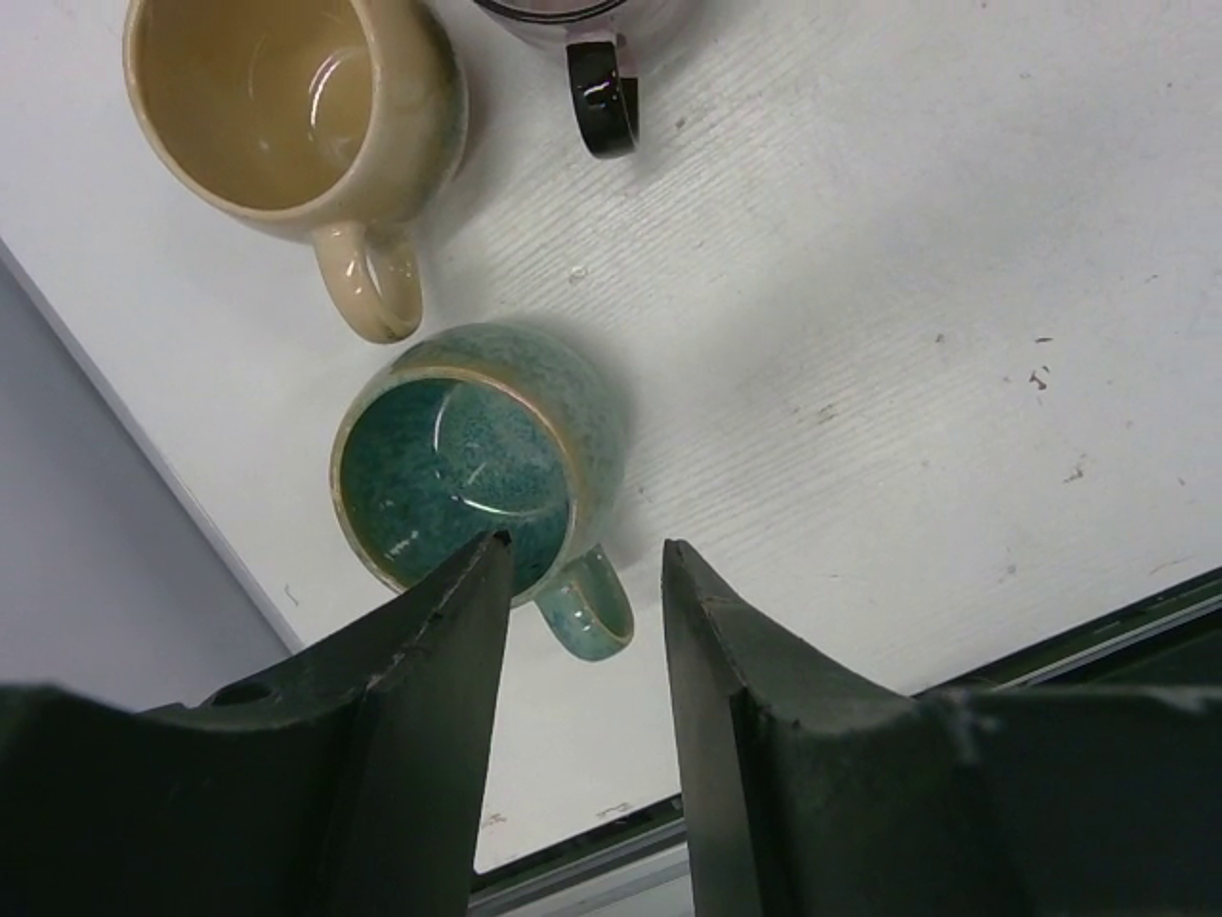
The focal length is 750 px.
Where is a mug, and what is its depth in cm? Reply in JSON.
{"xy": [312, 115], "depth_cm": 29.8}
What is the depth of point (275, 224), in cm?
24.2
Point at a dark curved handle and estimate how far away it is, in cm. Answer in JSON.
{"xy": [604, 94], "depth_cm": 22.4}
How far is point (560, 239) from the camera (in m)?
0.31
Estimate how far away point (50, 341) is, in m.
0.36
